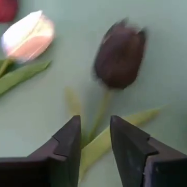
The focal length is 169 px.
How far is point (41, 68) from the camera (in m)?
0.17
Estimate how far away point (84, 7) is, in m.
0.15
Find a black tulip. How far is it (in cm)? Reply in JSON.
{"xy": [120, 53], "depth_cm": 11.0}
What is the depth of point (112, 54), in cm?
11.2
